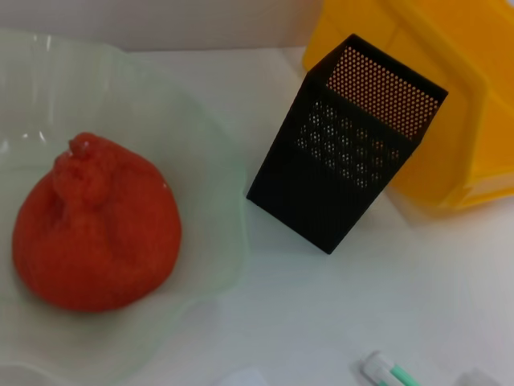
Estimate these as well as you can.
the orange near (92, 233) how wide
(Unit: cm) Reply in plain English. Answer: 8.0 cm or so.
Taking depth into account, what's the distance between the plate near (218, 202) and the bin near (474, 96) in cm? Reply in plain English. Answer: I get 17.9 cm.
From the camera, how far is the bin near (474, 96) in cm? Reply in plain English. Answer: The depth is 31.9 cm.
